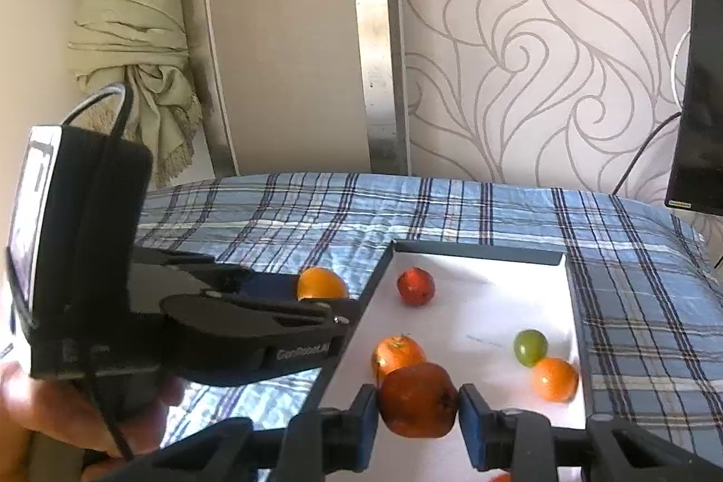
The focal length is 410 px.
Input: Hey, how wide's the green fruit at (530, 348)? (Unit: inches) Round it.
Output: A grasp on the green fruit at (530, 348) requires a jaw opening of about 1 in.
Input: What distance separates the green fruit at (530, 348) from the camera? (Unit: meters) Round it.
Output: The green fruit at (530, 348) lies at roughly 0.30 m from the camera.
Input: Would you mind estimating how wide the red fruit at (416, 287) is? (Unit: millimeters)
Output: For the red fruit at (416, 287), the width is 33 mm.
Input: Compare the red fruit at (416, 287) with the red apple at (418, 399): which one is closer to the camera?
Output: For the red fruit at (416, 287) versus the red apple at (418, 399), closer to the camera is the red apple.
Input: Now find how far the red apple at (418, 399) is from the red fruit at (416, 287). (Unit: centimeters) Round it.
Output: The actual distance between the red fruit at (416, 287) and the red apple at (418, 399) is close to 24 cm.
